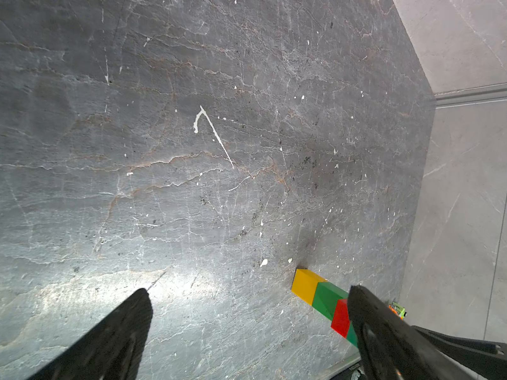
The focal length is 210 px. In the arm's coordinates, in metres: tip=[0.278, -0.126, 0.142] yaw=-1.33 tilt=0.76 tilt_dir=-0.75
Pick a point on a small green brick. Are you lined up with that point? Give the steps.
Small green brick: pixel (329, 293)
Spot straight below the gripper: (164, 231)
Error right in the image ≈ 0.180 m
Error up in the image ≈ -0.096 m
Image right, in the arm's axes = (cos(yaw), sin(yaw)) = (cos(-1.33), sin(-1.33)) = (0.238, -0.971)
Image up, in the arm's axes = (-sin(yaw), cos(yaw)) = (0.971, 0.238)
Move = error right × image right + error up × image up = 0.180 × (0.238, -0.971) + (-0.096) × (0.971, 0.238) = (-0.050, -0.198) m
Target = tip + move = (0.278, -0.126) + (-0.050, -0.198) = (0.228, -0.324) m
Distance to move = √((-0.050)² + (-0.198)²) = 0.204 m
Lined up (within 0.02 m)? 0.204 ≥ 0.02, so no
